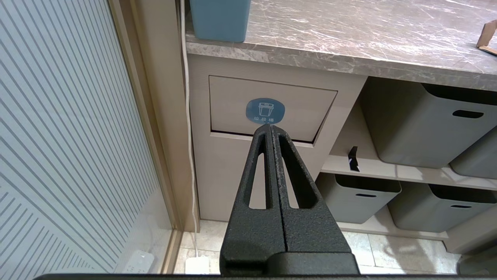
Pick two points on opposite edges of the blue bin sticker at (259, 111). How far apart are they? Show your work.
Physical span: about 10.4 cm
Opposite edges: (245, 111), (284, 111)
Span in the image = 284 - 245 = 39 px
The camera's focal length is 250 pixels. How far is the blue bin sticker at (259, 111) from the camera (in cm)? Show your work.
Distance from the camera = focal length * physical span / span in the image = 250 * 10.4 / 39 = 66.7 cm
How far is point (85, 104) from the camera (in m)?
0.365
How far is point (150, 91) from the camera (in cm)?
56.8
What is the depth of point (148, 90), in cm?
55.6
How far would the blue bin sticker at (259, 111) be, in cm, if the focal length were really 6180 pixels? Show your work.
Distance from the camera = focal length * physical span / span in the image = 6180 * 10.4 / 39 = 1648.0 cm
